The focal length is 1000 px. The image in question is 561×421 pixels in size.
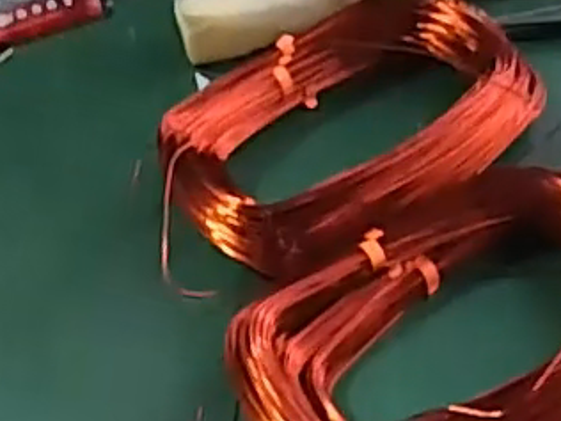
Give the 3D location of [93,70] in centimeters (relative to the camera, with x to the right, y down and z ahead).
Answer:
(-10.2, -7.7, 55.6)

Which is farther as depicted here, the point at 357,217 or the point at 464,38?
the point at 464,38

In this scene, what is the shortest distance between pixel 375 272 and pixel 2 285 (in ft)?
0.585

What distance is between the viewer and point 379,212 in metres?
0.431

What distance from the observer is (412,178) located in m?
0.436

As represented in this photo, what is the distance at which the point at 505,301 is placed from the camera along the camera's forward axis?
0.424 m

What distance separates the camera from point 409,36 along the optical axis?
0.489m

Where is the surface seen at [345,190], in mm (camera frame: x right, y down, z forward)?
(29, -9, 434)

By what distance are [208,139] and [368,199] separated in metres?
0.085

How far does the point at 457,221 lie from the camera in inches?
16.96

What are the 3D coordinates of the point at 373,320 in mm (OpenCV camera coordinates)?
(39, 46, 415)

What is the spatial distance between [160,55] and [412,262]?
0.702 feet

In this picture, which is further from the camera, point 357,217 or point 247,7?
point 247,7

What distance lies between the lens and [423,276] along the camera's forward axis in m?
0.424

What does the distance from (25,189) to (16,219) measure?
0.019m

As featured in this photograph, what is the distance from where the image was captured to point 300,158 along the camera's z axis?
1.613 ft

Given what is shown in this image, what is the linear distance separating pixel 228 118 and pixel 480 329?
15.4 cm

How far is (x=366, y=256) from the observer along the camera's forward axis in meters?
0.407

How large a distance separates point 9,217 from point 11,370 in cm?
9.2

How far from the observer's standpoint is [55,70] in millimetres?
557
